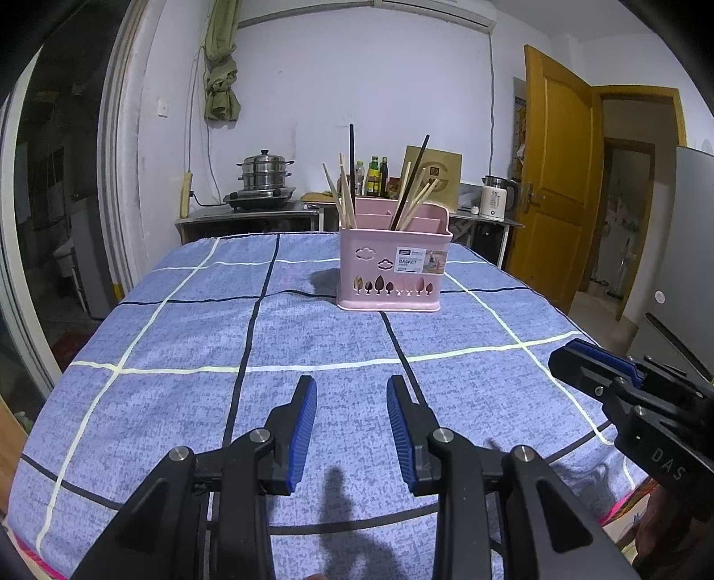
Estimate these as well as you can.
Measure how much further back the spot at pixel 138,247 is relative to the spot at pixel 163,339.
Approximately 24.3 inches

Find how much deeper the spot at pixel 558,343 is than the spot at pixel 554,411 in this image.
Approximately 4.1 inches

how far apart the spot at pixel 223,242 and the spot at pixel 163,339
Approximately 15.5 inches

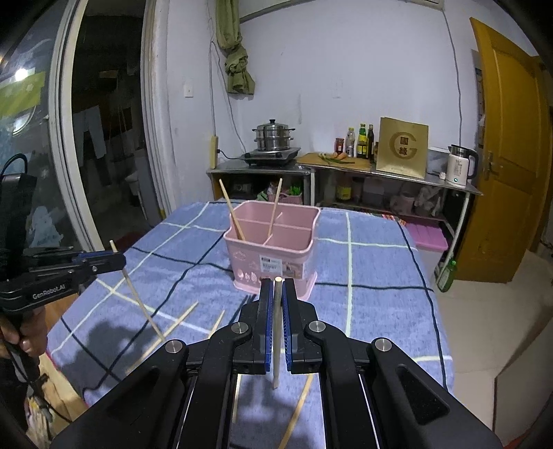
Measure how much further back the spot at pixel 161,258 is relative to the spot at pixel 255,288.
Approximately 4.1 inches

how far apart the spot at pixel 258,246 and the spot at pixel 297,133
Approximately 58.7 inches

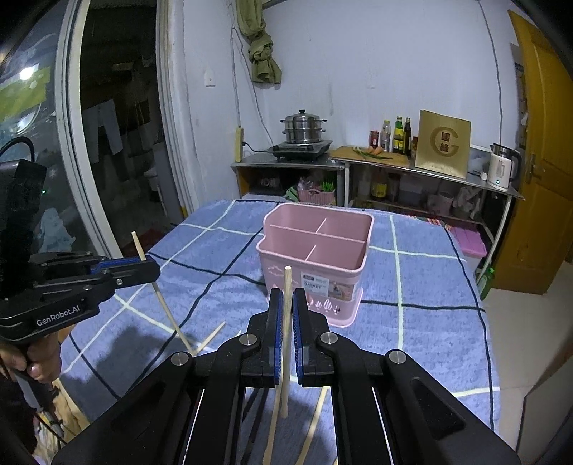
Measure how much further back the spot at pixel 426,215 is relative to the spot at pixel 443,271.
Approximately 35.7 inches

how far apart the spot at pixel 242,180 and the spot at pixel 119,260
Approximately 56.2 inches

